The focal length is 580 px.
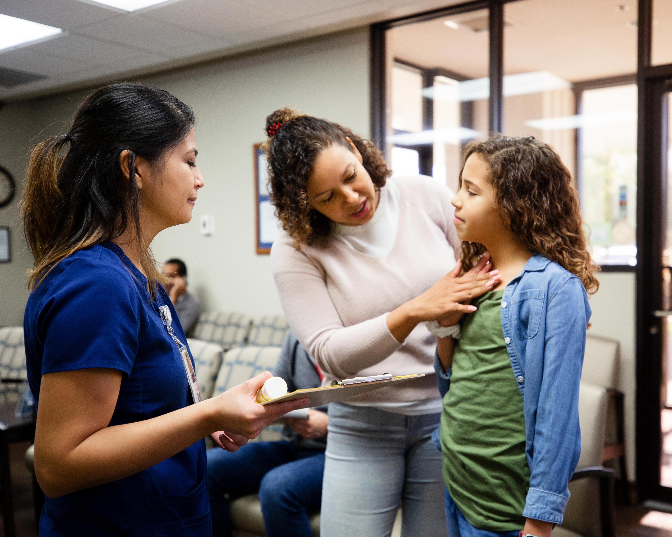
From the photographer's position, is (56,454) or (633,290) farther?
(633,290)

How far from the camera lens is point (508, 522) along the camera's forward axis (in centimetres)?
112

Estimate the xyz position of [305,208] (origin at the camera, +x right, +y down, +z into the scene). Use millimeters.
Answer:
(-73, -145, 1400)

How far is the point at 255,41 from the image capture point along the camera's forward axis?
433cm

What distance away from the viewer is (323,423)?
6.93 ft

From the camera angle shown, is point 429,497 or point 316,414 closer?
point 429,497

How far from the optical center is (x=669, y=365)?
321 cm

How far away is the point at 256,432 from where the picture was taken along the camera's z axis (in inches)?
34.6

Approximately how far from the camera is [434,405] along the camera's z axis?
1415 millimetres

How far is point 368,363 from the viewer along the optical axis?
131 centimetres

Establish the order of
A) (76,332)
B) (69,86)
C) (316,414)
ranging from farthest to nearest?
(69,86), (316,414), (76,332)

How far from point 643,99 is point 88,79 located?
15.0ft

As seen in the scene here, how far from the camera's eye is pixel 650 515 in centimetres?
308

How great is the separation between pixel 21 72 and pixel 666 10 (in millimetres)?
4870

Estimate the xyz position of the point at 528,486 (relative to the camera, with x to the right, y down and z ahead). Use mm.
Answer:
(373, 425, 1118)

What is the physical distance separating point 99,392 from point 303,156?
2.48 ft

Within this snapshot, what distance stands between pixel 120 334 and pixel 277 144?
731 mm

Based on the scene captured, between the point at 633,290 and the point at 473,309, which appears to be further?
the point at 633,290

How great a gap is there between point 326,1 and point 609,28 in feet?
5.61

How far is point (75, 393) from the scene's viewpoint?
809mm

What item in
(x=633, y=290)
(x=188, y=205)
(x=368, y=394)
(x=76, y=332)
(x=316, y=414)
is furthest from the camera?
(x=633, y=290)

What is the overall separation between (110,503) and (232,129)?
431 centimetres

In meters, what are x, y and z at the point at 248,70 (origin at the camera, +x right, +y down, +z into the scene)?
(-0.72, -1.63, 4.75)
